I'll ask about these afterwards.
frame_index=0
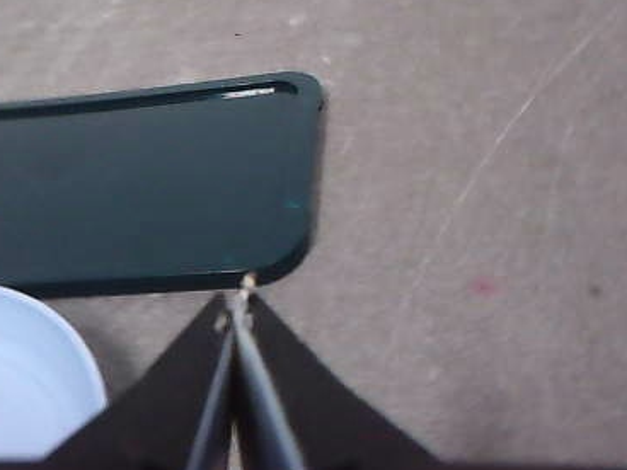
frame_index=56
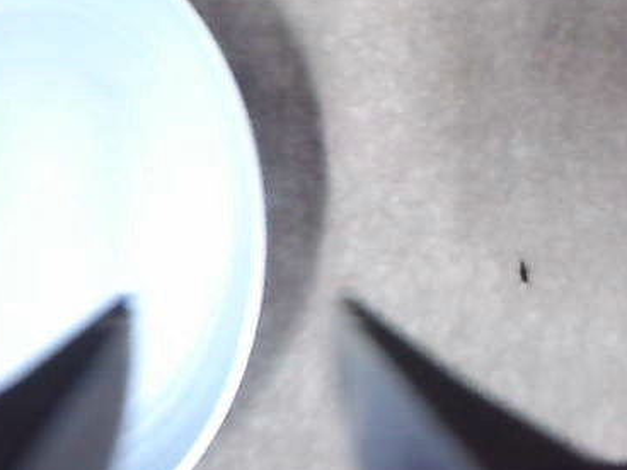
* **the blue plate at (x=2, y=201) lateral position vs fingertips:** Left 3.2 inches
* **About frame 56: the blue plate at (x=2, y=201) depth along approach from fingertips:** 5.5 inches
